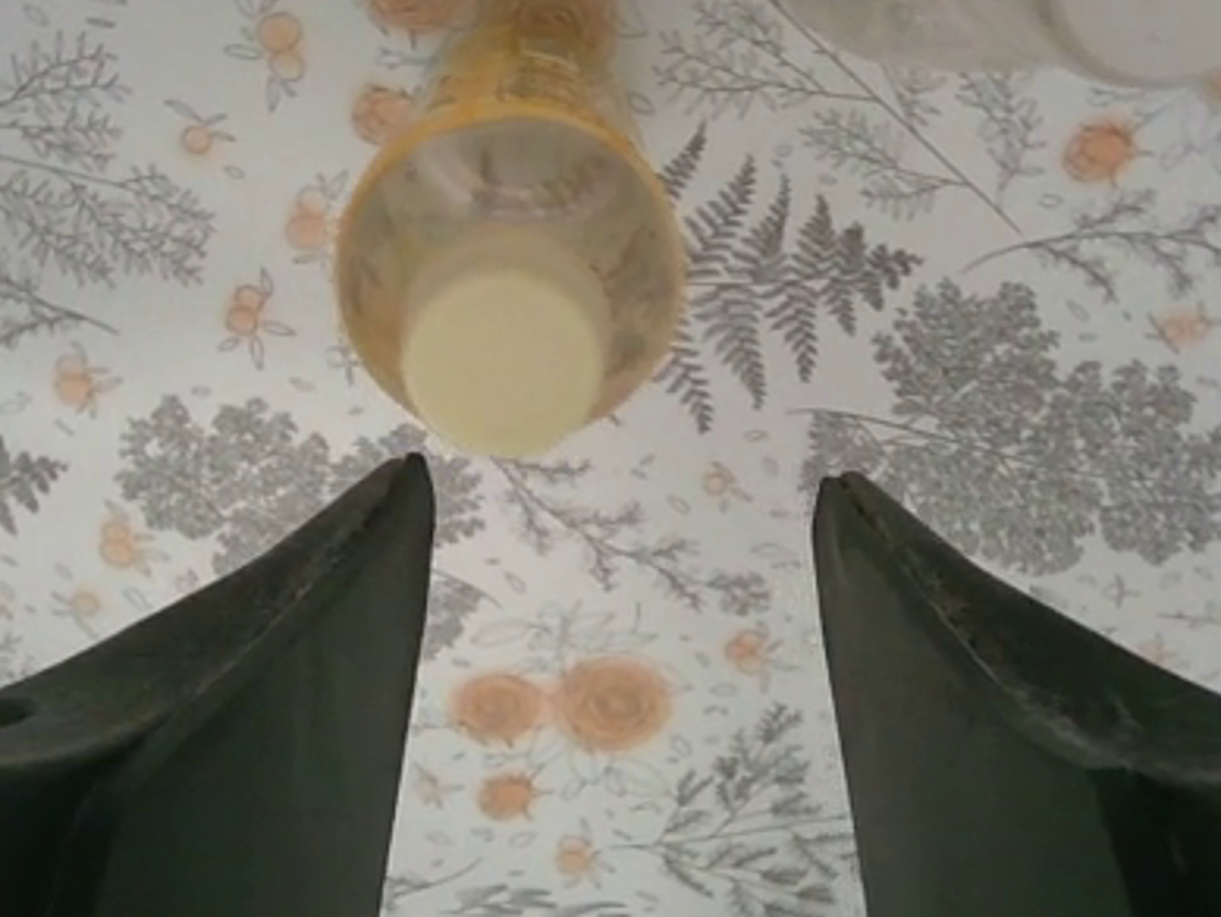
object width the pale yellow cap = 3 cm.
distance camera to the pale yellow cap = 18 cm.
